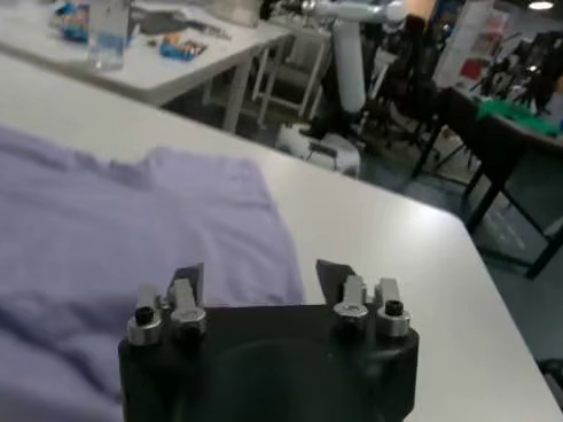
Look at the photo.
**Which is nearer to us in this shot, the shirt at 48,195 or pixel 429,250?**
That's the shirt at 48,195.

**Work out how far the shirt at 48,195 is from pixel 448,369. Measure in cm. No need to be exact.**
I'd say 44 centimeters.

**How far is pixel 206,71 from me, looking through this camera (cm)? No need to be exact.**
About 108 centimeters from the camera.

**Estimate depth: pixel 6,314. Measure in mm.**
257 millimeters, roughly.

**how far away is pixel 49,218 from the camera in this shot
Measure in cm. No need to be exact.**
36 centimeters or so.

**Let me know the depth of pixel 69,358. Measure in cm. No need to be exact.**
The depth is 25 centimeters.

